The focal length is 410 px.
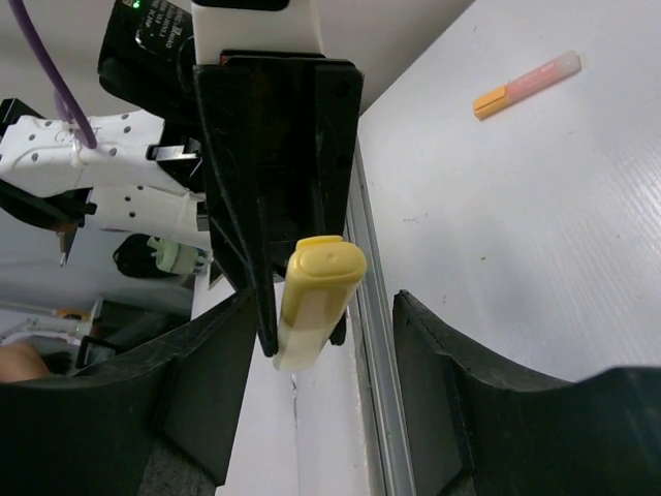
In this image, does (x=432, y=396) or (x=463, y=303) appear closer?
(x=432, y=396)

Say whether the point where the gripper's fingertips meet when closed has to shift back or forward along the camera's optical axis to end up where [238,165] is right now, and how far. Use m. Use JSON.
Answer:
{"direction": "forward", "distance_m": 0.025}

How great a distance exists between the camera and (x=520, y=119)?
0.449m

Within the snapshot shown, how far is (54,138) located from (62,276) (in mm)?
2645

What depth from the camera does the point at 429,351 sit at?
0.088 metres

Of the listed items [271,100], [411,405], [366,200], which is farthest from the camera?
[366,200]

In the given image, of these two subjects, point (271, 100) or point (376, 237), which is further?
point (376, 237)

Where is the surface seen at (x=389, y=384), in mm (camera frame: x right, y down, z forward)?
(60, 168, 485)

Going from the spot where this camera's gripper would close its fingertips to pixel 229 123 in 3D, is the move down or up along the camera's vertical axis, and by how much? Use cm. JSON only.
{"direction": "up", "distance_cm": 7.0}

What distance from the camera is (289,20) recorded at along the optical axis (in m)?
0.180

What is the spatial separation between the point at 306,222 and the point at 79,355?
2.388 m

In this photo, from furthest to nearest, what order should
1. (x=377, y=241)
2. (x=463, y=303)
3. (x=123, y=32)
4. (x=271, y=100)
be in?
(x=377, y=241), (x=463, y=303), (x=123, y=32), (x=271, y=100)

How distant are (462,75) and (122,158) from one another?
433 mm

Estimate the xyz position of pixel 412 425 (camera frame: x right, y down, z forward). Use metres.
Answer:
(0.020, 0.049, 0.111)

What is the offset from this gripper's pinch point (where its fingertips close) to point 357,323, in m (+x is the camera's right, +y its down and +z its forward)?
(0.031, 0.089, 0.407)

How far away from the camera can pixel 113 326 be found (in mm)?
2544

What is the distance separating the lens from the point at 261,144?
0.198 m

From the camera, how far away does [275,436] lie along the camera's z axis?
0.629 meters

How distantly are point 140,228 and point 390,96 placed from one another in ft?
1.419

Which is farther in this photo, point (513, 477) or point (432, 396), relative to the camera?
point (432, 396)

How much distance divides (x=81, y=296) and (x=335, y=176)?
9.880 feet

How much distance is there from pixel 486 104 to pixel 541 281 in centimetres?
22.4

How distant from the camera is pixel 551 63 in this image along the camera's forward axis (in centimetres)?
42.9

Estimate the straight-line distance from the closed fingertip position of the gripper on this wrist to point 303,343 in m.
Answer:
0.028

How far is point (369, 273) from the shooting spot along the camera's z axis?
1.877ft

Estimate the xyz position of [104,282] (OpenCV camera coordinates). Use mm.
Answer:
(-1540, 246, 2638)

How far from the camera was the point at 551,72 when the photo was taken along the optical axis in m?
0.429
